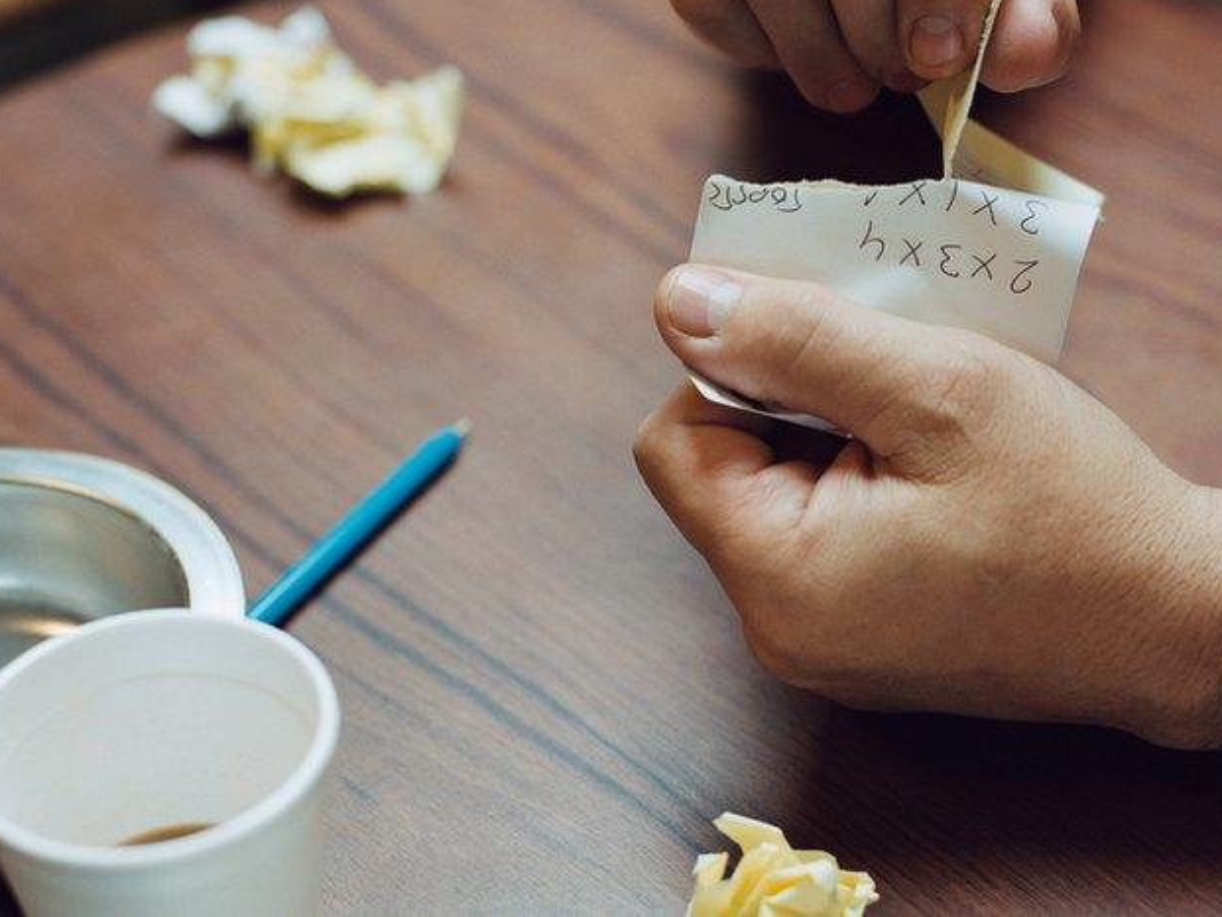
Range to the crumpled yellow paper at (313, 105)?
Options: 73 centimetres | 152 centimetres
73 centimetres

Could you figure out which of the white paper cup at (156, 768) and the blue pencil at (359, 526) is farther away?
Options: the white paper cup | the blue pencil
the blue pencil

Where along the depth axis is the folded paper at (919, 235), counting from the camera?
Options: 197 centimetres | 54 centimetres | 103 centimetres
54 centimetres

